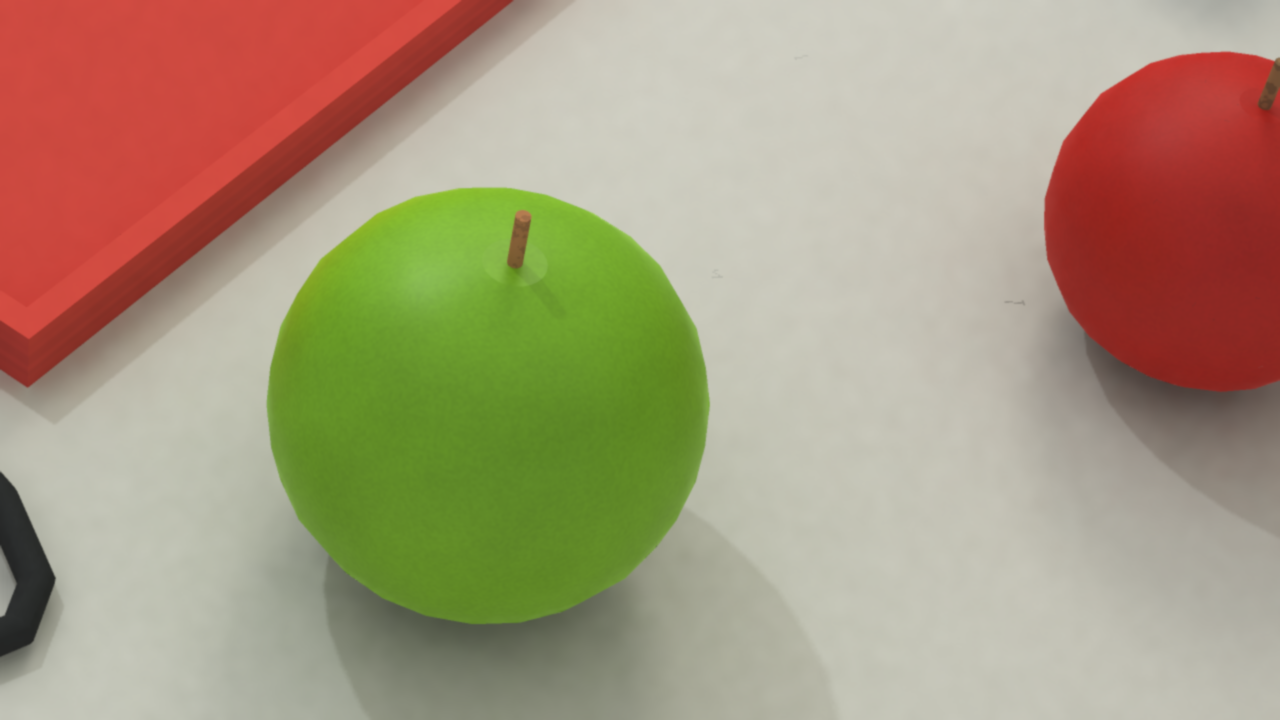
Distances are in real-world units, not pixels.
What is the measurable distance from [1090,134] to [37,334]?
0.188 metres

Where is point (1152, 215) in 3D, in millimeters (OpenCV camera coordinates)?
(89, -25, 542)

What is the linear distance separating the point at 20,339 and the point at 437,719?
3.86 inches

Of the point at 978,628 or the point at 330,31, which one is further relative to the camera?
the point at 330,31

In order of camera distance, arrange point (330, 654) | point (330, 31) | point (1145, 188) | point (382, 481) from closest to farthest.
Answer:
point (382, 481)
point (330, 654)
point (1145, 188)
point (330, 31)

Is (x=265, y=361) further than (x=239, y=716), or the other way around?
(x=265, y=361)

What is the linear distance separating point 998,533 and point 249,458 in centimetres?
13.1

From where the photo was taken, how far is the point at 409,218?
491 millimetres

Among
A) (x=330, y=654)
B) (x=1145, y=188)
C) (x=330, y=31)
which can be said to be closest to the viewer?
(x=330, y=654)

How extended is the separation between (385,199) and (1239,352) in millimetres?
158

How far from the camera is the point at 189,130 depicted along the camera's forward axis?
1.900 ft

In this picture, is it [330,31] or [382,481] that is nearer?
[382,481]

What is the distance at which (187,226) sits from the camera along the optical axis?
21.80 inches

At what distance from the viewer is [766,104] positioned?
614 millimetres

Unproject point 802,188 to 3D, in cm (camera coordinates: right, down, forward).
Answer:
(3.1, -3.3, 59.9)

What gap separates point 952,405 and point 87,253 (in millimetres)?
158

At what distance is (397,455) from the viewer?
1.549 ft

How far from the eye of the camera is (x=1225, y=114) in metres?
0.545

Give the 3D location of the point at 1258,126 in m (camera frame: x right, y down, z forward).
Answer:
(0.108, -0.041, 0.544)

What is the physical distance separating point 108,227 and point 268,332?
3.6 cm

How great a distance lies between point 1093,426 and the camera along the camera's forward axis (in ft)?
1.865

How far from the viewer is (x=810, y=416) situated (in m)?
0.559

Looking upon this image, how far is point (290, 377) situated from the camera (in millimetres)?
486
